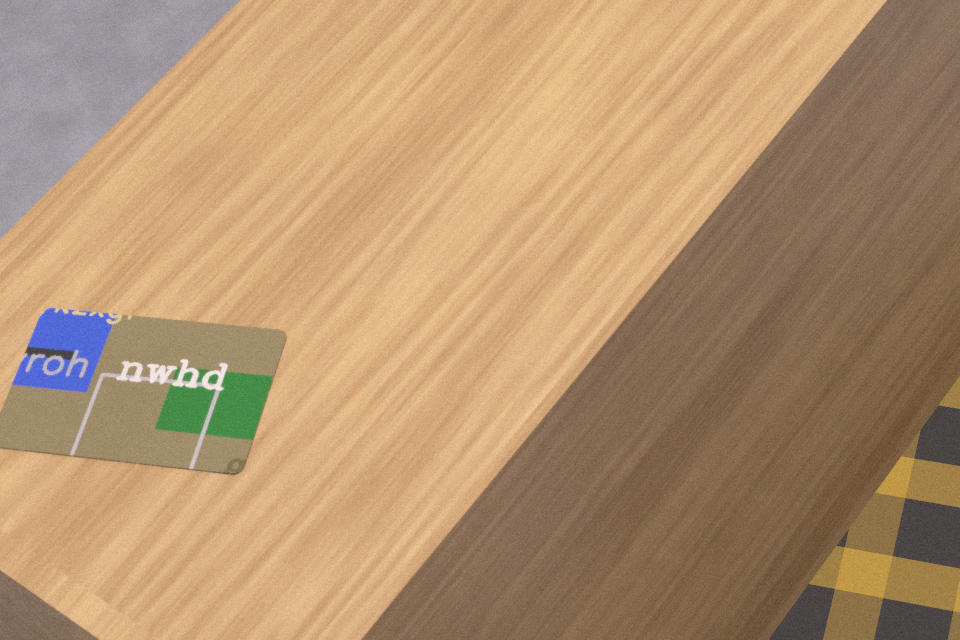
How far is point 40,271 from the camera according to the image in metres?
0.71

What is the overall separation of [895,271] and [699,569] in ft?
0.47

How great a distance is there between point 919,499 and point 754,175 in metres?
0.31

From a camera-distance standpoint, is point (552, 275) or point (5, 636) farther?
point (5, 636)

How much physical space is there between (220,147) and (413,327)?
0.11m

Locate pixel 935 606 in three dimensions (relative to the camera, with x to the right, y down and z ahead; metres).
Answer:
(0.197, 0.124, 0.916)

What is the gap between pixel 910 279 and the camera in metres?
0.86

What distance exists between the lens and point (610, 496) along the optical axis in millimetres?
710

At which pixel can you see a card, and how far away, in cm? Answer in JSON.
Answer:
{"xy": [141, 390], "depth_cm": 67.1}

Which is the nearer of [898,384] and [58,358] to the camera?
[58,358]

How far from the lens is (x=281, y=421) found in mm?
656

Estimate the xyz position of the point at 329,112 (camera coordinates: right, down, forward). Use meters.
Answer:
(-0.052, -0.071, 0.729)

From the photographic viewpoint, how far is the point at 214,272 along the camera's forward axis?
696 millimetres

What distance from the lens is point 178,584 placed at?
628 mm

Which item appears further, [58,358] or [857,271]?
[857,271]

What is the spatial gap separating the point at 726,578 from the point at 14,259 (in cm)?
31.0

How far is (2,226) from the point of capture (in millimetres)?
2091

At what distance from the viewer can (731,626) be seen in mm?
872
